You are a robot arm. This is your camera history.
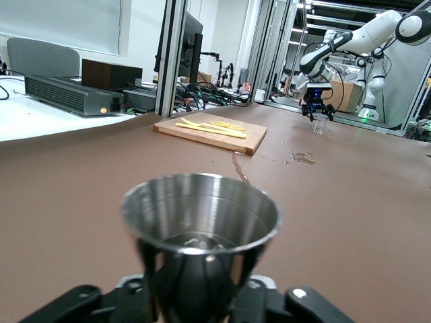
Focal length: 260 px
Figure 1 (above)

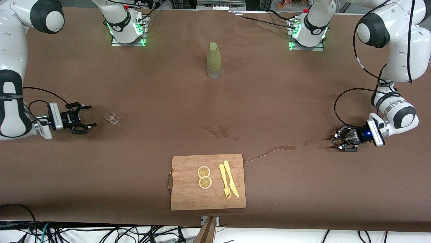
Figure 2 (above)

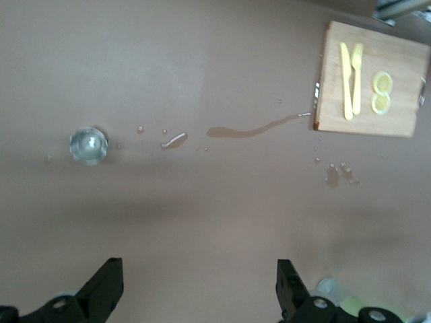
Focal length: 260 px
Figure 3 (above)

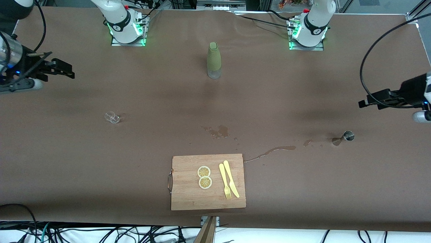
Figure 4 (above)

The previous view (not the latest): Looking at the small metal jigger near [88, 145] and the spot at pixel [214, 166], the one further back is the spot at pixel [214, 166].
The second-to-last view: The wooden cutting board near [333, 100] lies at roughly 59.4cm from the camera.
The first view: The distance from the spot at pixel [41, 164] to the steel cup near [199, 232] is 31.4cm.
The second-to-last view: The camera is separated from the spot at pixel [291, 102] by 57.8cm.
